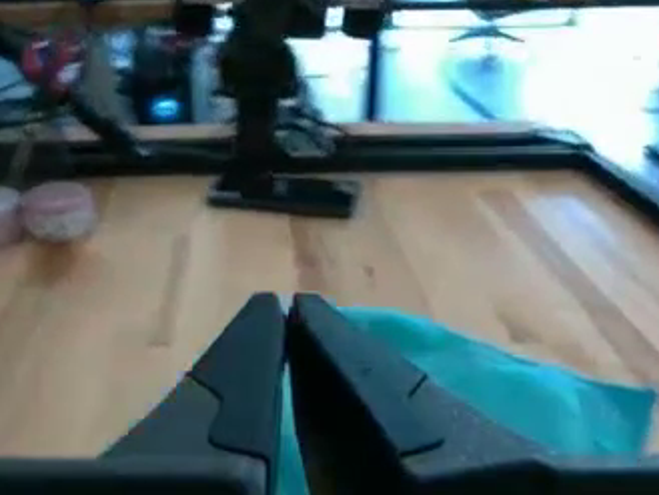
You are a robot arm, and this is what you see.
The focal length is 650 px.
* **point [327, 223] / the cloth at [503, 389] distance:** 285 millimeters.
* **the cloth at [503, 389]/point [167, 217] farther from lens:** Point [167, 217].
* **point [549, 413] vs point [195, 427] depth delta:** 287 millimeters.
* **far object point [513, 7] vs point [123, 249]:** Point [513, 7].
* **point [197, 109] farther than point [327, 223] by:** 1683 millimeters.
